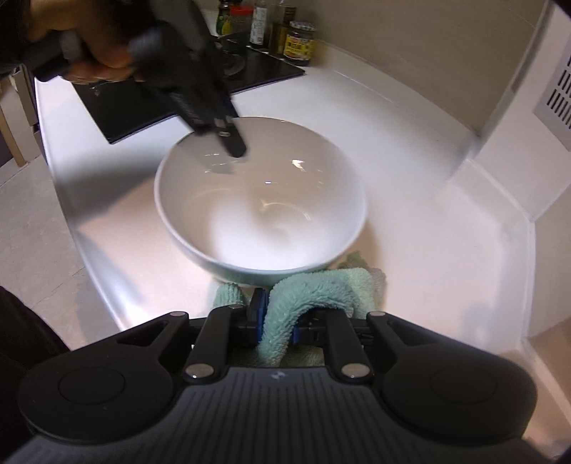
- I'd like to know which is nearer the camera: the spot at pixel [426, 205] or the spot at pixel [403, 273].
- The spot at pixel [403, 273]
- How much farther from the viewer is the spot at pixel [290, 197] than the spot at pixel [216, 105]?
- 5.9 cm
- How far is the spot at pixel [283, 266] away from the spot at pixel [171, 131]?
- 23.7 cm
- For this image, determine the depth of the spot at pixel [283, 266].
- 16.7 cm
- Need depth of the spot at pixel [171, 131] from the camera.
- 25.8 cm
